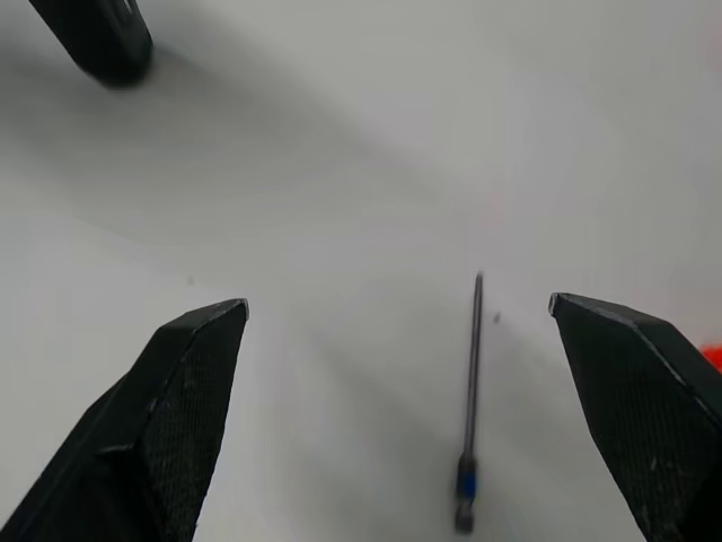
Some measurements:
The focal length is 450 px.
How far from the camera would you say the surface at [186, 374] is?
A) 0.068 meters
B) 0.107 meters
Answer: A
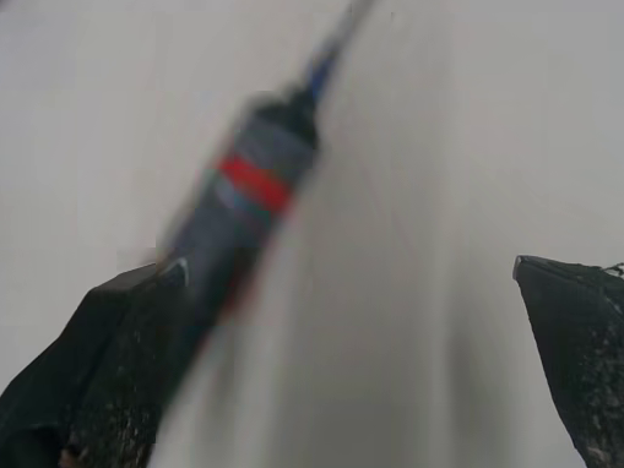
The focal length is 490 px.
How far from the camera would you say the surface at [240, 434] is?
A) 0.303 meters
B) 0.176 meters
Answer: B
